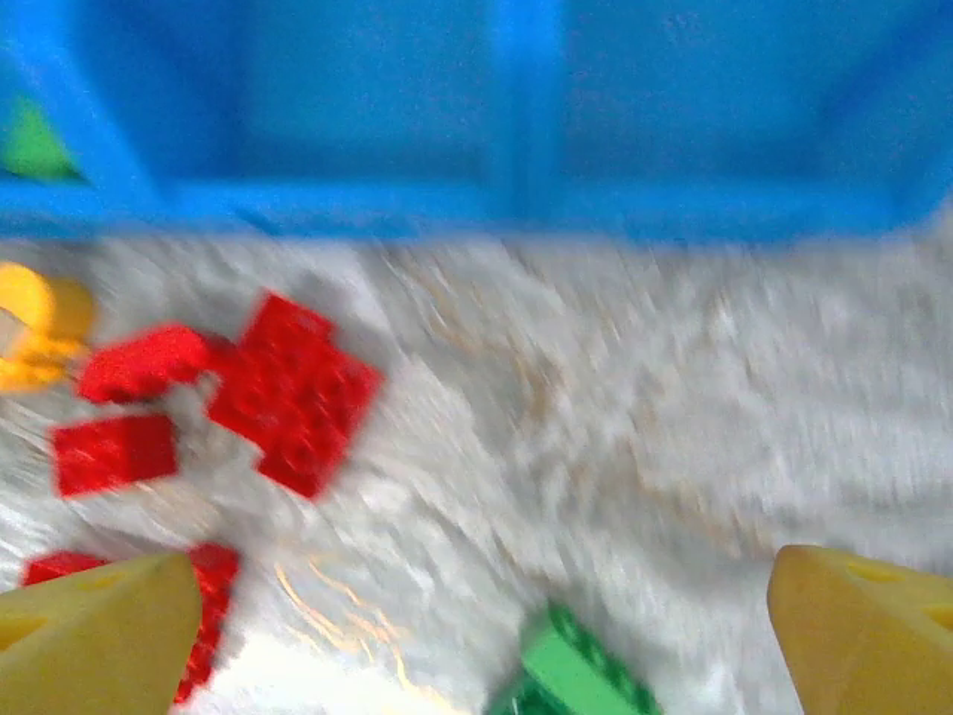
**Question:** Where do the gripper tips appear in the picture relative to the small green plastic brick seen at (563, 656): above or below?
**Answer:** above

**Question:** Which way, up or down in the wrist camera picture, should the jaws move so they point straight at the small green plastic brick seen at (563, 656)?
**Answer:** down

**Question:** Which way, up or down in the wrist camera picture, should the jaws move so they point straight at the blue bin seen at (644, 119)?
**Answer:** up

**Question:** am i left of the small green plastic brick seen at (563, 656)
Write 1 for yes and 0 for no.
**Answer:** 1

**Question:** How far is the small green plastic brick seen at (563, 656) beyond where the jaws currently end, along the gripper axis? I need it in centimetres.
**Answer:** 9.0

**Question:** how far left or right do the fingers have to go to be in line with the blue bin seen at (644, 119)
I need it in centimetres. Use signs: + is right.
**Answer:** 7.9

